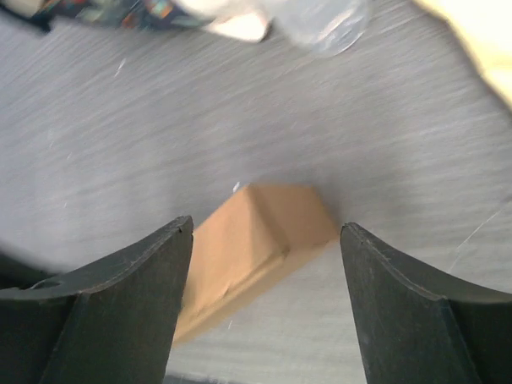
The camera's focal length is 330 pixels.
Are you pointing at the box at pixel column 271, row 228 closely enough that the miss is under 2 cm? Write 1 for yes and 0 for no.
0

